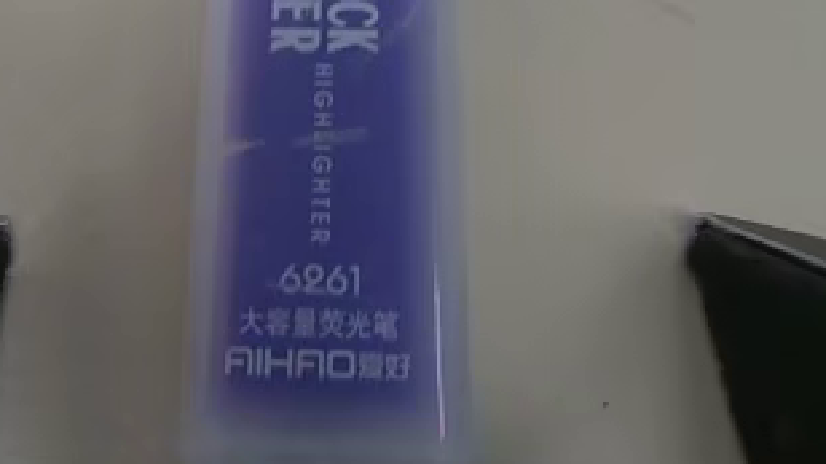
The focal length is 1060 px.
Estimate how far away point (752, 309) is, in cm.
9.0
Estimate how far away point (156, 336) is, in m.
0.10
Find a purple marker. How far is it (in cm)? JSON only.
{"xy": [336, 65], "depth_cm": 9.6}
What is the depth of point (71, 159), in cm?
10.7
